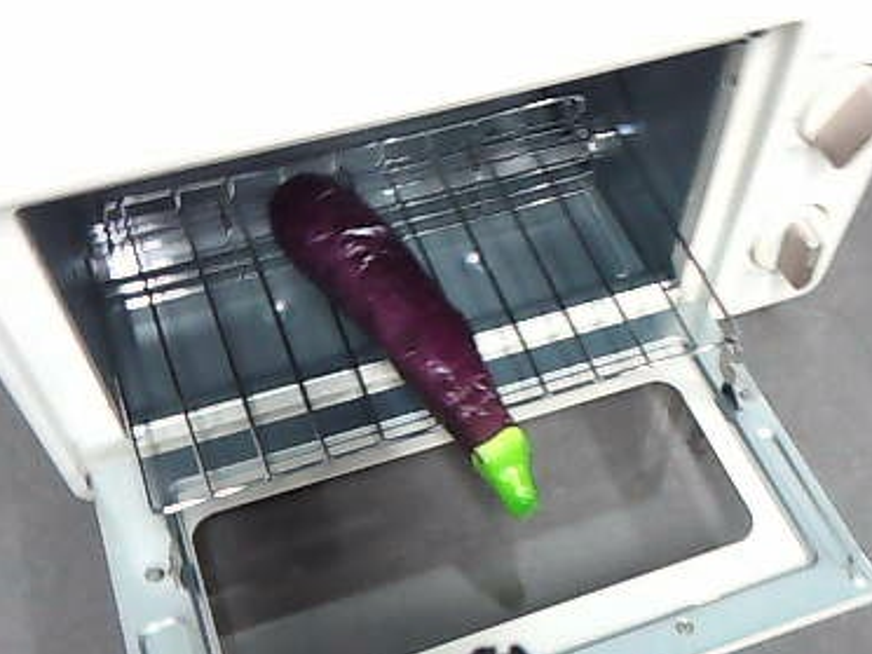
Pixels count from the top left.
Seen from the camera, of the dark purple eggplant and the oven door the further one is the oven door.
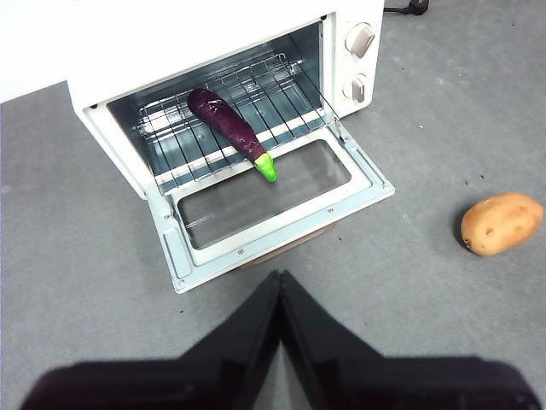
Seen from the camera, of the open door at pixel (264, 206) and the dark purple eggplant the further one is the open door.
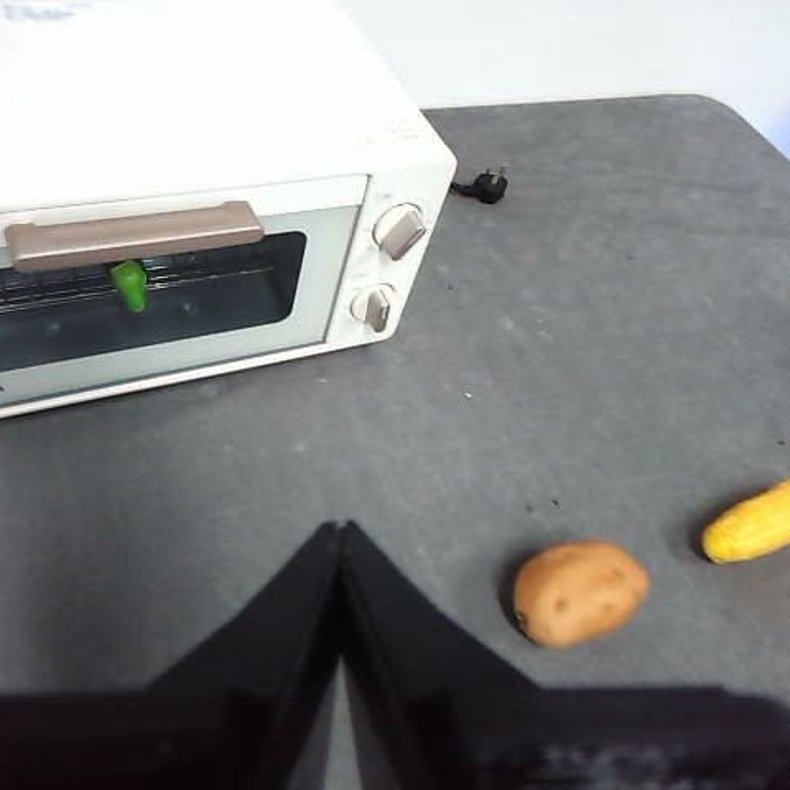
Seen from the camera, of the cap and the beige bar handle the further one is the cap.
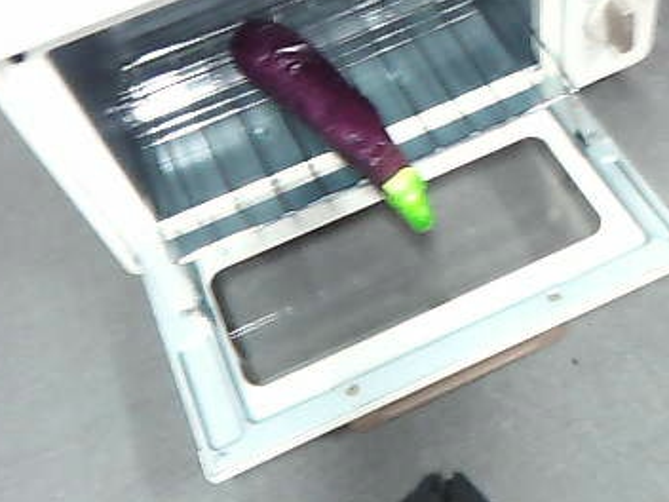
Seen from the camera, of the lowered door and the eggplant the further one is the lowered door.
